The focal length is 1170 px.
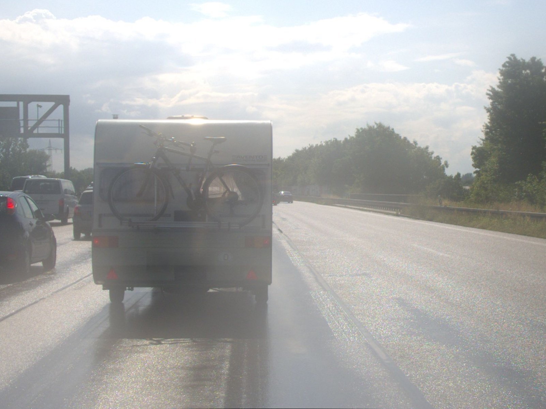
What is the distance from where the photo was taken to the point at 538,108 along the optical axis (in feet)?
203

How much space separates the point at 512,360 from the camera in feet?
33.9

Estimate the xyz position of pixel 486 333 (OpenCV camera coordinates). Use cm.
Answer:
(228, 137, 1251)

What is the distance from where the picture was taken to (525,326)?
13.1 m

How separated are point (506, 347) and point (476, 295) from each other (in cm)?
593

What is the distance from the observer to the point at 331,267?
22.7m

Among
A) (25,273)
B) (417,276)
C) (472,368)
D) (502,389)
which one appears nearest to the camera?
(502,389)

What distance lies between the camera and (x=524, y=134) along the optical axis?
61.6 meters

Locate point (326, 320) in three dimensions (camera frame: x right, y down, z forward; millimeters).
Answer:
(618, 1333, 13503)

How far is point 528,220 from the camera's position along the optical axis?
145 feet

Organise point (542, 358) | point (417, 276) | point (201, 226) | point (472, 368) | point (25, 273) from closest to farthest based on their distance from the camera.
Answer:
1. point (472, 368)
2. point (542, 358)
3. point (201, 226)
4. point (25, 273)
5. point (417, 276)

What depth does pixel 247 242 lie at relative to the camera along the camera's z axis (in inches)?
536

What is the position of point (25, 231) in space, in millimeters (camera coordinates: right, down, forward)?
(-4040, 439, 19085)

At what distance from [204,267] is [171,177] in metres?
1.12

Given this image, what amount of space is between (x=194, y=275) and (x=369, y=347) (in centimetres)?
281

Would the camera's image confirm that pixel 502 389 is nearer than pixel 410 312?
Yes

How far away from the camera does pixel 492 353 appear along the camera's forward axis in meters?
10.9

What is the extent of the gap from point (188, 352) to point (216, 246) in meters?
2.64

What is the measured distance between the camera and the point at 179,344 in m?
11.4

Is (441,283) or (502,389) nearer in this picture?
(502,389)

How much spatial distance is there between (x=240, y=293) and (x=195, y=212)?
3.52 feet

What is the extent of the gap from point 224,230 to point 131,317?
1.54 metres

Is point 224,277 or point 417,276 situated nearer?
point 224,277
